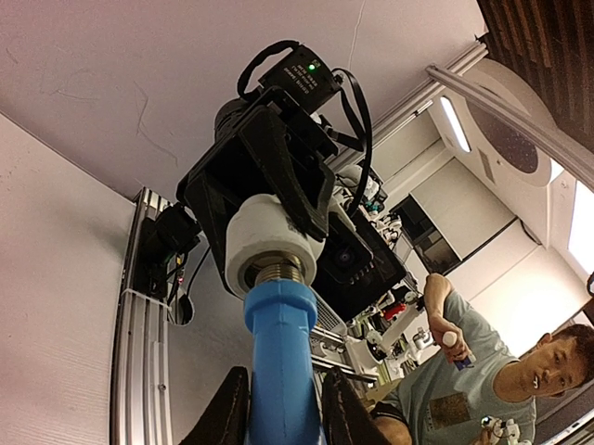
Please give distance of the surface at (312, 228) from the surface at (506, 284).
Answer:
around 191.4in
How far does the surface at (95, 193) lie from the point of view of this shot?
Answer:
around 23.5in
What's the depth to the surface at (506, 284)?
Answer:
around 147.4in
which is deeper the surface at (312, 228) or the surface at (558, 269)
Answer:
the surface at (558, 269)
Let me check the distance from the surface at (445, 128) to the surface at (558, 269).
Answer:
around 110.0in
